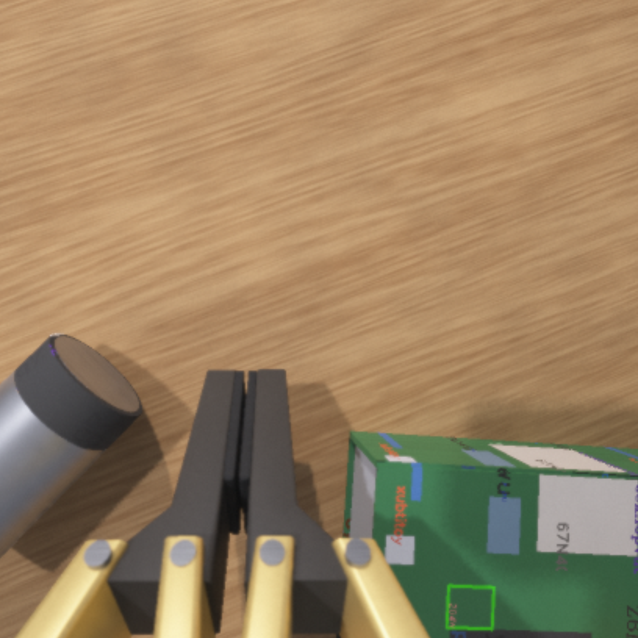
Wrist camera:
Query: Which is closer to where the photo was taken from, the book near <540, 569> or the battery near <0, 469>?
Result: The battery.
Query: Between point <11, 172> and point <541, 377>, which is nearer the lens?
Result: Point <11, 172>.
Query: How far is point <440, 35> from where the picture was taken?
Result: 0.155 m.
